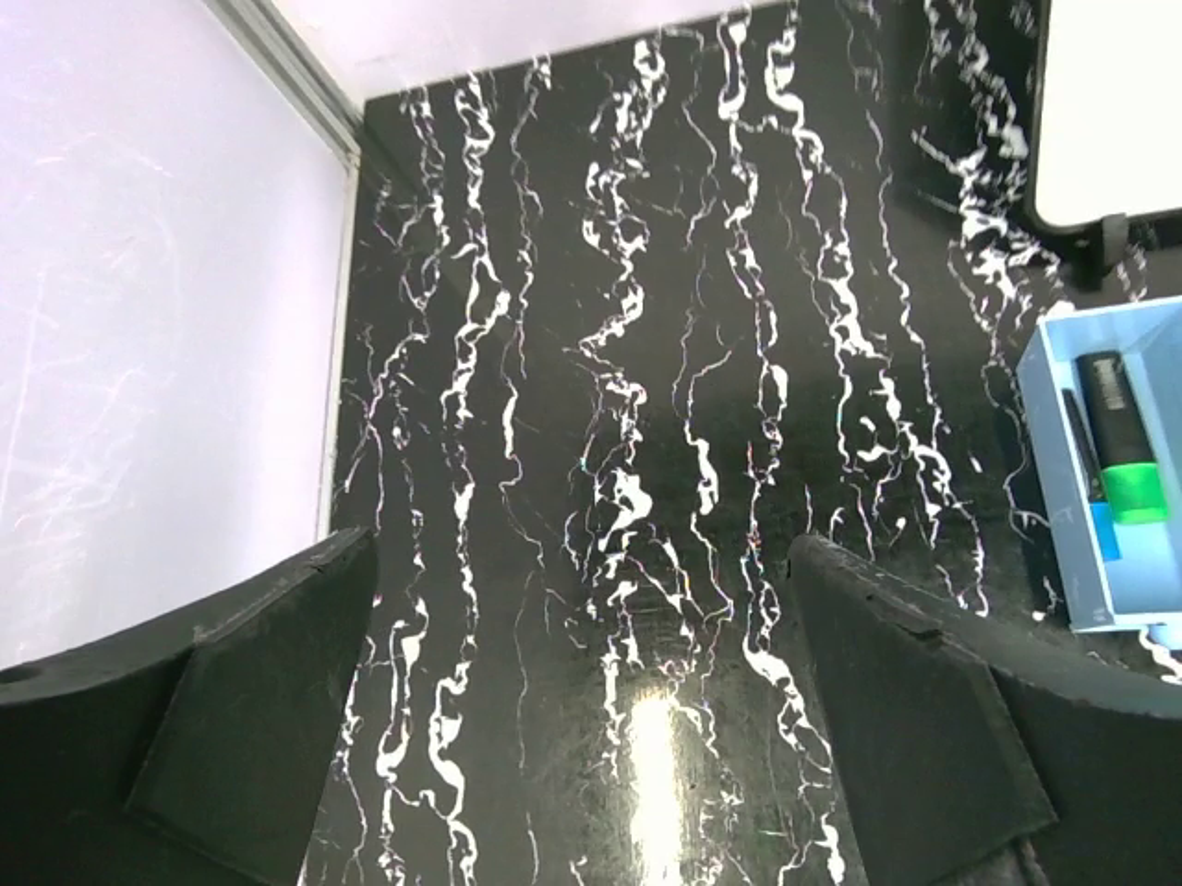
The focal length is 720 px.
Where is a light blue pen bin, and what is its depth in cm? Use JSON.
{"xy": [1131, 591], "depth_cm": 40.3}
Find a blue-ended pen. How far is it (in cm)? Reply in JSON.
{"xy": [1110, 534], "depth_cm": 40.6}
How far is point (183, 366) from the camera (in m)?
0.477
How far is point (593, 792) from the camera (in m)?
0.450
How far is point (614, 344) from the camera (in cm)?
53.8
